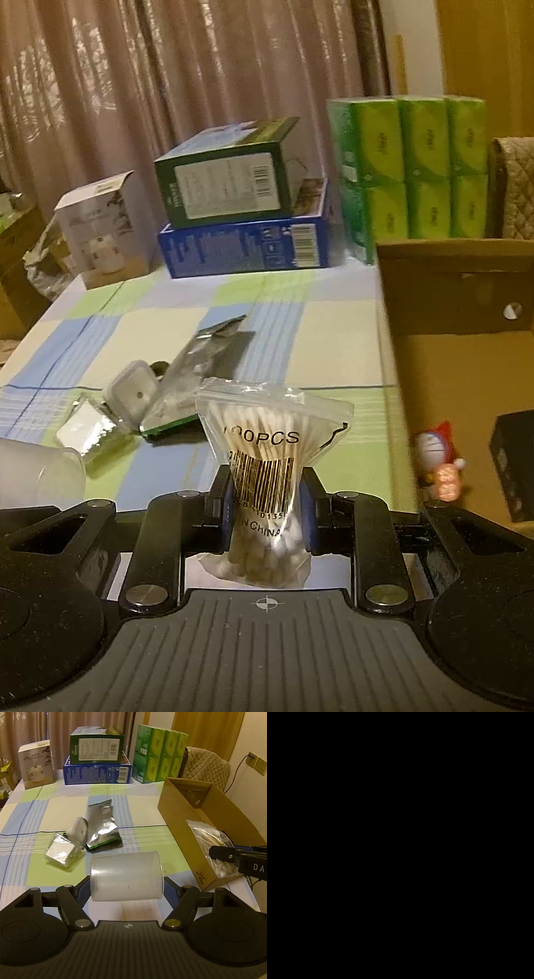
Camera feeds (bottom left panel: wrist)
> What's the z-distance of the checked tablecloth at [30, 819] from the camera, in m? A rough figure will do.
0.41
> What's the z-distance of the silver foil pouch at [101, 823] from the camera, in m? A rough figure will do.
0.38
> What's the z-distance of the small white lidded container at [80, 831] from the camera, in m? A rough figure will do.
0.36
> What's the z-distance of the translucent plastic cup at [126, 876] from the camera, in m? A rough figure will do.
0.14
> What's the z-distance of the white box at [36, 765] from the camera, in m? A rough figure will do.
0.46
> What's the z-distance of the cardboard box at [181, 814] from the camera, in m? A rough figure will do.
0.40
